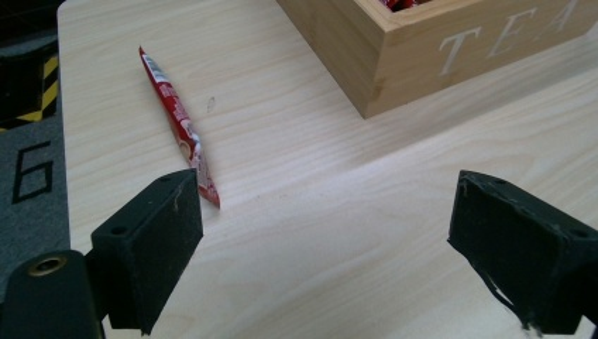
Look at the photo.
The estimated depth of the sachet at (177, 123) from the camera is 209 millimeters.
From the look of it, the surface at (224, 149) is 221 millimeters from the camera.
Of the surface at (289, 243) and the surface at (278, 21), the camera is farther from the surface at (278, 21).
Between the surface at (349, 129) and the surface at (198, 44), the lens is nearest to the surface at (349, 129).
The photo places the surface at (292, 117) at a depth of 233 millimeters.
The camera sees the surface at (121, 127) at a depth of 234 millimeters.
